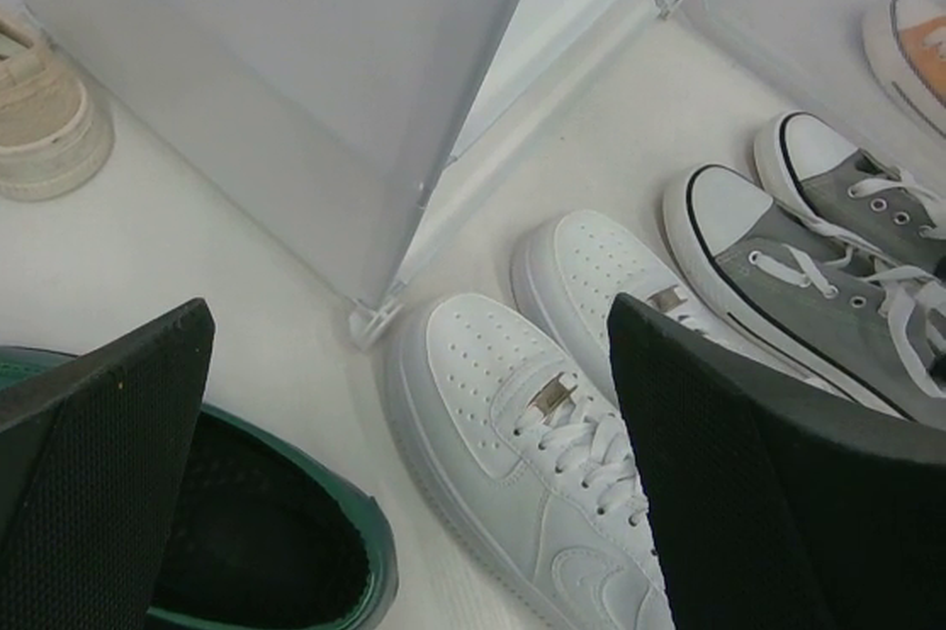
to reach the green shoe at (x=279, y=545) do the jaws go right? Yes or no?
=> no
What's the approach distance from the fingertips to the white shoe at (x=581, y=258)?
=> 152 millimeters
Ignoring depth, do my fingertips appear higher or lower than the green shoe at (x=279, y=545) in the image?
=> higher
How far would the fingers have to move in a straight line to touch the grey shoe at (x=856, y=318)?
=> 379 millimeters
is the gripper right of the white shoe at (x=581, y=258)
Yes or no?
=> no
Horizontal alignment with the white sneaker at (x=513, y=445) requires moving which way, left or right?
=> right
